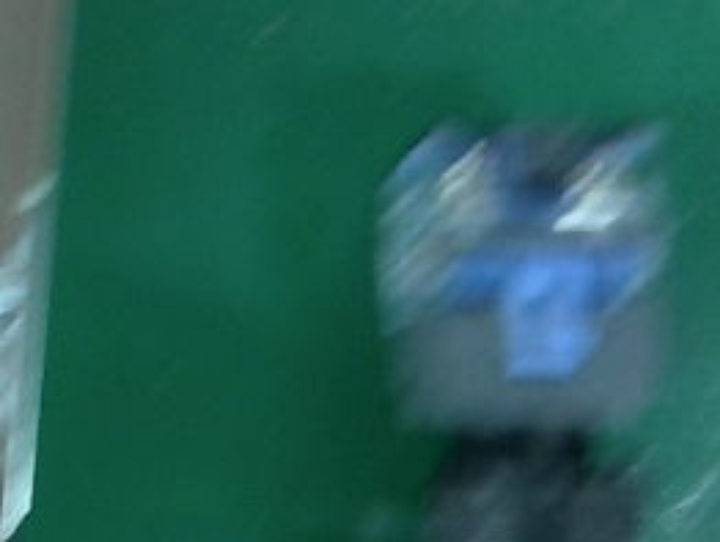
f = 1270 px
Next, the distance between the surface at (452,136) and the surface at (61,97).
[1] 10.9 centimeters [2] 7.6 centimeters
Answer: [2] 7.6 centimeters
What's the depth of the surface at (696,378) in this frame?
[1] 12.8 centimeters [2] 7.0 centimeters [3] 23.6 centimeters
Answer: [3] 23.6 centimeters
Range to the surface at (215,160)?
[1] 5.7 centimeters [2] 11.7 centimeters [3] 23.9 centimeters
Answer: [3] 23.9 centimeters
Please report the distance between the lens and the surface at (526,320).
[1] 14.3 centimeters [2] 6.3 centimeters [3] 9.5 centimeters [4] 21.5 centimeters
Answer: [4] 21.5 centimeters
